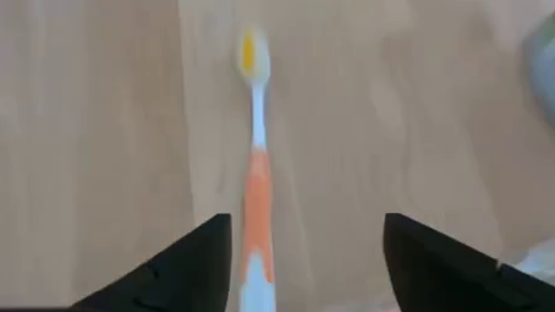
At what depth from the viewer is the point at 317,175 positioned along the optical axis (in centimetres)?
18.0

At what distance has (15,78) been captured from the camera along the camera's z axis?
17.4 centimetres

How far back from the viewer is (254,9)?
212 millimetres

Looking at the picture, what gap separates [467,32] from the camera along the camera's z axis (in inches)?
9.10

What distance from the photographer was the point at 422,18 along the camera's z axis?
0.751 ft

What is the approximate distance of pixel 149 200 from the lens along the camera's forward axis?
0.536 feet

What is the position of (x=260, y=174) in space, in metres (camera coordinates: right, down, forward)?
(-0.007, 0.008, 0.176)

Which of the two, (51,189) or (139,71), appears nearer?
(51,189)

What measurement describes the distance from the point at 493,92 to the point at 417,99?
47 mm

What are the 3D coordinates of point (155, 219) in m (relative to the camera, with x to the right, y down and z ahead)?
(-0.050, 0.026, 0.161)

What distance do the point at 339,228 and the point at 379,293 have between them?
0.03 meters

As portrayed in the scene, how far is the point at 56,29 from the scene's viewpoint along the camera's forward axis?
7.36 inches

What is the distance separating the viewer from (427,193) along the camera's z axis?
7.32 inches

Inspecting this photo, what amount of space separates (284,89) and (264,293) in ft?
0.31

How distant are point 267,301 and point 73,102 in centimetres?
12.1

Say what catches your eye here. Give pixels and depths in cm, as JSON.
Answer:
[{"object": "orange toothbrush", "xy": [254, 203], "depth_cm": 17.0}]

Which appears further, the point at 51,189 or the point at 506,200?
the point at 506,200

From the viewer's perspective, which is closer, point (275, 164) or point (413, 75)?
point (275, 164)
